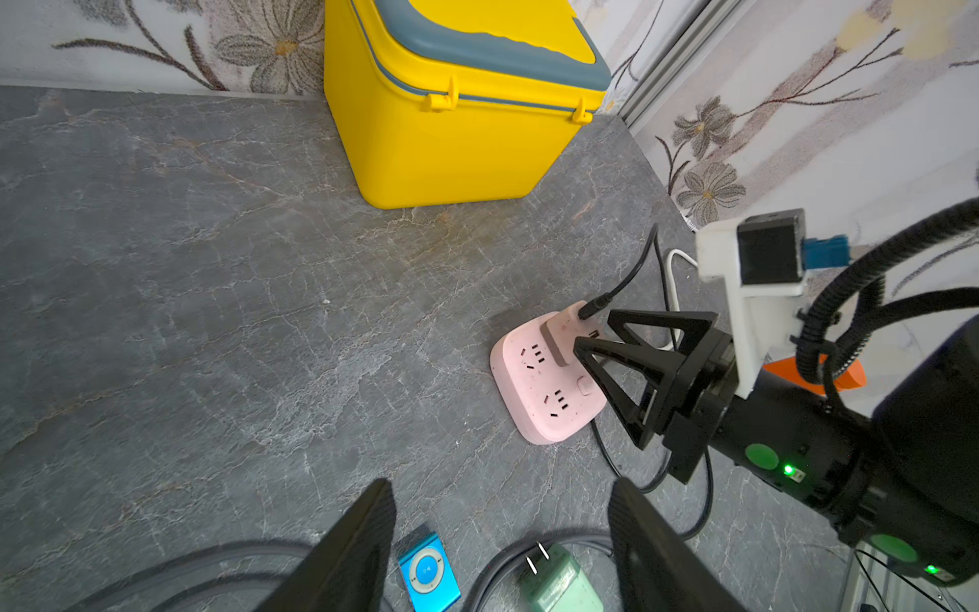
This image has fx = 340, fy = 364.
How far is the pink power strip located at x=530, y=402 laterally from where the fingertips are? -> Right by 1.1 inches.
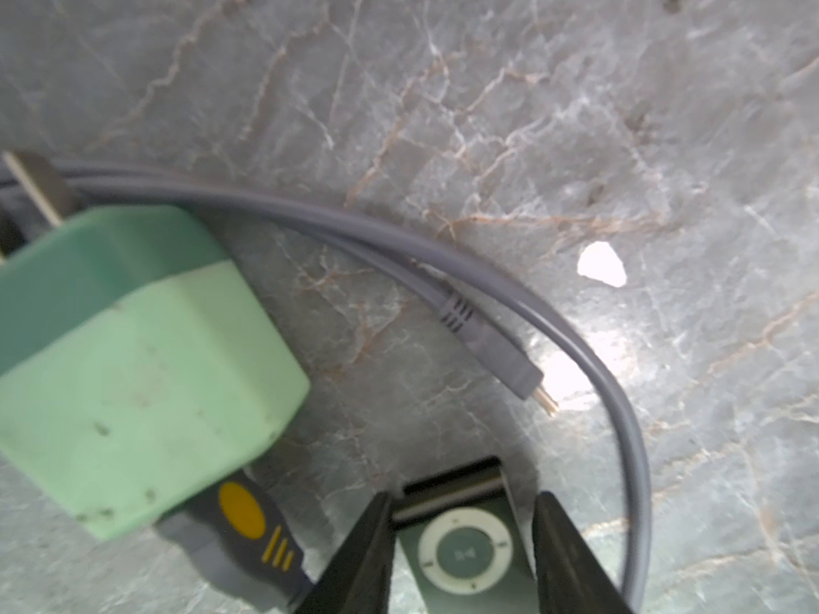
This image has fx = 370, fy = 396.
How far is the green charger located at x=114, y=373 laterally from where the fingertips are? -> Left by 2.2 inches.
